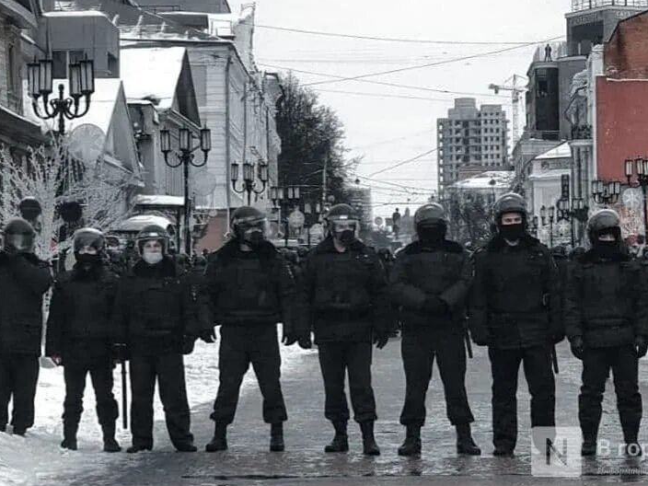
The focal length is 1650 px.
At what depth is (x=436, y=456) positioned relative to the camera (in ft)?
41.0

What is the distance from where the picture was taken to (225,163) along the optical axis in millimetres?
75151

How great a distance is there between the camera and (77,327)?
13111 mm

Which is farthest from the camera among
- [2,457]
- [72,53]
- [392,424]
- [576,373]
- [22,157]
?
[72,53]

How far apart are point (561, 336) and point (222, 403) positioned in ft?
9.03

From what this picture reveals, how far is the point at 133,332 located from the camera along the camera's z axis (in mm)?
13167

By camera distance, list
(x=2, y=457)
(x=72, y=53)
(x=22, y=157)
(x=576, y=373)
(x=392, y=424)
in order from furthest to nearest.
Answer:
(x=72, y=53)
(x=22, y=157)
(x=576, y=373)
(x=392, y=424)
(x=2, y=457)

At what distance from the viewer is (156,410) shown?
16844 mm

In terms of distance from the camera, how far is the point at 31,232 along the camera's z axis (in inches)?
521

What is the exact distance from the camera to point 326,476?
11.4m

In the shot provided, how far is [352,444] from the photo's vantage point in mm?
13419

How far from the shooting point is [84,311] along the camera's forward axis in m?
13.1

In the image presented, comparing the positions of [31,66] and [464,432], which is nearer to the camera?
[464,432]

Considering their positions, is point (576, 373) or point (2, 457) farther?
point (576, 373)

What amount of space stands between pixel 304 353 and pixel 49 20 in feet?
89.7

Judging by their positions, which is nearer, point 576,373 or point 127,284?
point 127,284

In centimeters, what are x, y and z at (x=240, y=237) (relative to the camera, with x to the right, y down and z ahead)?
(-66, -4, 1311)

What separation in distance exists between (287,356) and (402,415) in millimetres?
15788

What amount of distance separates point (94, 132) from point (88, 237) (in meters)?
31.6

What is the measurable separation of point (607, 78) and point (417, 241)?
198 ft

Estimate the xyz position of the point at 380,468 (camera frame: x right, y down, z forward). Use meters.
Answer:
(0.40, 1.61, 11.82)

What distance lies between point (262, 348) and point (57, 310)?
5.48ft

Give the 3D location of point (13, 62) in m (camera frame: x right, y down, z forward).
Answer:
(-7.88, -4.59, 41.76)
